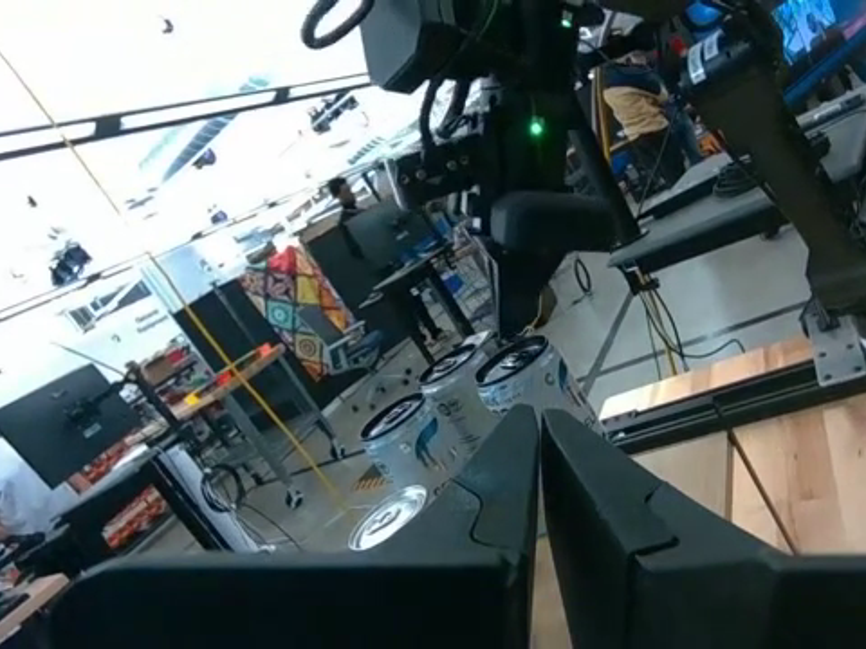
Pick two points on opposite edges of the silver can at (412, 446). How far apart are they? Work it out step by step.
Actual size ≈ 5.4 cm
Edges: (381, 473), (443, 420)
Size in the image = √((443 - 381)² + (473 - 420)²) = 82 px
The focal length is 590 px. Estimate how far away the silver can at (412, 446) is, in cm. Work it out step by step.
Distance = focal length × actual size / size in the image = 590 × 5.4 / 82 = 38.9 cm
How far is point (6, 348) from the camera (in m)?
3.843
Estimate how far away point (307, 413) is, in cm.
449.2
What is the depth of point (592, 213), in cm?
29.7
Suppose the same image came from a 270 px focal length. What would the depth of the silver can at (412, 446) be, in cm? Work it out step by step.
Distance = focal length × actual size / size in the image = 270 × 5.4 / 82 = 17.8 cm
